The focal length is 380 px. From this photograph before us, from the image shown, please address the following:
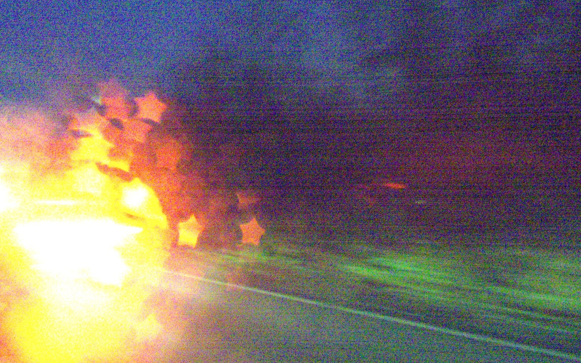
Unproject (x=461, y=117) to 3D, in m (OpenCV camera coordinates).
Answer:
(4.32, -1.56, 9.93)

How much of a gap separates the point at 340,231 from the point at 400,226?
1528 mm

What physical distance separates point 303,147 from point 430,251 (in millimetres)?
7084

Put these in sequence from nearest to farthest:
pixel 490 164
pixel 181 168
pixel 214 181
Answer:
pixel 490 164, pixel 214 181, pixel 181 168

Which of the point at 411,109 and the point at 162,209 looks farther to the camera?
the point at 162,209

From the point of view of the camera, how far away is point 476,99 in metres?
10.1

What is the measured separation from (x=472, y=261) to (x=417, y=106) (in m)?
4.34

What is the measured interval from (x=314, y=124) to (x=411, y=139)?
3.40 metres

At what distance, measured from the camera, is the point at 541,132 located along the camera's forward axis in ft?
28.6

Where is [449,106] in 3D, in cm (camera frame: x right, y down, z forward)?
(394, -182, 976)

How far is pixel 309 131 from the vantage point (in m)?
15.0

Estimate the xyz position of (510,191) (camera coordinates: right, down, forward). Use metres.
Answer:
(5.23, 0.24, 9.38)

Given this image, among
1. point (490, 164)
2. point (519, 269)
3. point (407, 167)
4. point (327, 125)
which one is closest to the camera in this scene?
point (519, 269)

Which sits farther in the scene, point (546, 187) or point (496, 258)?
point (546, 187)

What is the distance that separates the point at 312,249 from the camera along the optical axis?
9866mm

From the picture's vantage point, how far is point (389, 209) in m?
10.5

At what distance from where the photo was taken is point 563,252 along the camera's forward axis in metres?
7.32

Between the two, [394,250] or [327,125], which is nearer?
[394,250]

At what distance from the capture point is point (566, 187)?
27.9ft

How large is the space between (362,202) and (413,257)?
2897 millimetres

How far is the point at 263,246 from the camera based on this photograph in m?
10.8

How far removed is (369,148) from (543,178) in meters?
4.60

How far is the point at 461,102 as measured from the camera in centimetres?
1064
